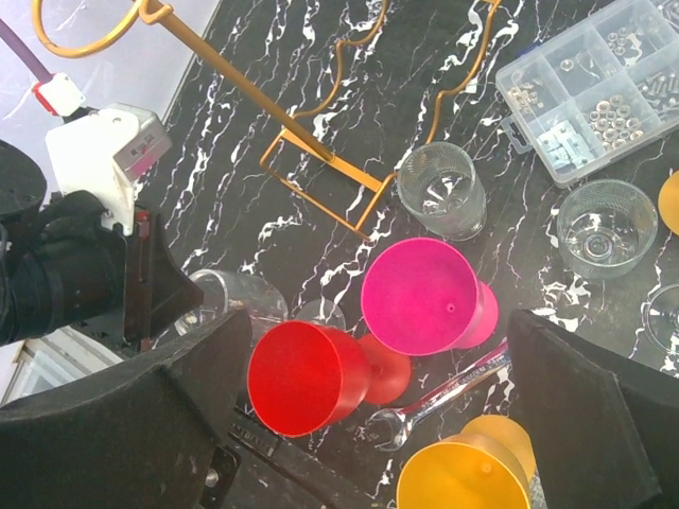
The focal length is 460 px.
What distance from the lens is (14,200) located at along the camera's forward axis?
19.8 cm

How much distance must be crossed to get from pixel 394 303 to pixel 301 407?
10.9cm

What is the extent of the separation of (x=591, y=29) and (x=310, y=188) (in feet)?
1.127

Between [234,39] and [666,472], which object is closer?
[666,472]

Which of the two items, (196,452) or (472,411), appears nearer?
(196,452)

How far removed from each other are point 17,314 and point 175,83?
21.80 inches

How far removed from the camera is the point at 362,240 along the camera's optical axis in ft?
1.731

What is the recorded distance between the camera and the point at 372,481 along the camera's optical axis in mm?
469

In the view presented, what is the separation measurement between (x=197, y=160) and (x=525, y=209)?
446mm

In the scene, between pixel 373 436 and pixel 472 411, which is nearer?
pixel 472 411

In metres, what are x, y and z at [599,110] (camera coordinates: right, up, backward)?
(0.242, 0.134, -0.405)

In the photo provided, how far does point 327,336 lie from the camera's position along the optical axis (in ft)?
1.104

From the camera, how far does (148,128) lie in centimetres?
28.6

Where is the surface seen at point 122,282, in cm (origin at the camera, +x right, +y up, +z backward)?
(-13.6, -1.8, -30.2)

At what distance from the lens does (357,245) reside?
52.9 cm

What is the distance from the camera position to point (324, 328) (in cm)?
35.1

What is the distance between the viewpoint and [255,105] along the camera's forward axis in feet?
2.088

